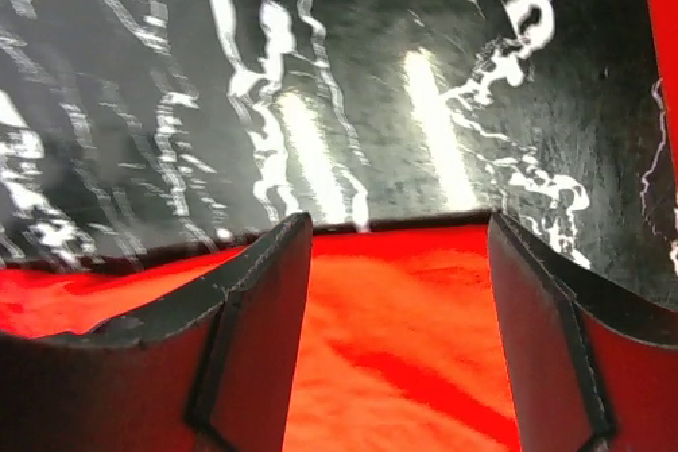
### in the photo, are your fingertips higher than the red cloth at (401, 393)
yes

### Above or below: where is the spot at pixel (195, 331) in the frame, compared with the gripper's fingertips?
below

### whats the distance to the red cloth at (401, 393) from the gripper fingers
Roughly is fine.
17 cm

